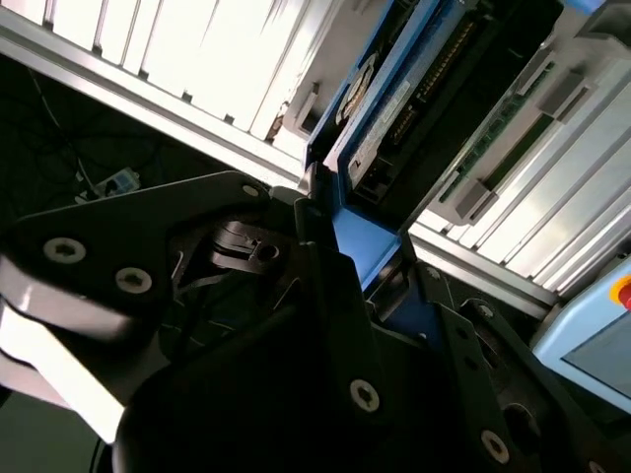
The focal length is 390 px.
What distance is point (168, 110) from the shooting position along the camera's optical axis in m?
0.35

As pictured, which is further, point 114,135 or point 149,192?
point 114,135

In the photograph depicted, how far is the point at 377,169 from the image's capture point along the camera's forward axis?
130 millimetres

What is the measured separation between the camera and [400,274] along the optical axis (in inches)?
5.15

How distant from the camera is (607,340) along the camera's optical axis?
42.5cm

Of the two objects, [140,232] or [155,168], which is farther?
[155,168]

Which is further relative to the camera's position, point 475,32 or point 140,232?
point 475,32

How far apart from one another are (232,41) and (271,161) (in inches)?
4.17

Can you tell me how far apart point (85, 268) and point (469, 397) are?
0.08 metres

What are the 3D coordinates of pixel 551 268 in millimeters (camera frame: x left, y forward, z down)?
(-258, 420, 37)

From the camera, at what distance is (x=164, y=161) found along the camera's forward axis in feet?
4.08

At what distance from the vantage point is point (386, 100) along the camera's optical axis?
0.14 metres

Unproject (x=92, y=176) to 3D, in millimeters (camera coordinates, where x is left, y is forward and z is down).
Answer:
(728, 1268, -190)

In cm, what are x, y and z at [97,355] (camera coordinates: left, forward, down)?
(3.7, 6.5, 2.0)

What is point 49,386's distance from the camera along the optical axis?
74 mm

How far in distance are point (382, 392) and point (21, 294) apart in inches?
2.46

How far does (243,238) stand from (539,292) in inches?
17.13

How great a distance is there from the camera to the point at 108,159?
1.24 metres

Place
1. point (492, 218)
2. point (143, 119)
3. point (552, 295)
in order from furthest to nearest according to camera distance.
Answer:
point (552, 295) > point (492, 218) > point (143, 119)

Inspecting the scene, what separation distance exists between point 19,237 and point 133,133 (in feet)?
4.21

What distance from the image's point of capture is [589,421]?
0.09 metres

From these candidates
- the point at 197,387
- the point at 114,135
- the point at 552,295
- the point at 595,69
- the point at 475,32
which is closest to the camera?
the point at 197,387

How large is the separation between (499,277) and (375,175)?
35.7 centimetres
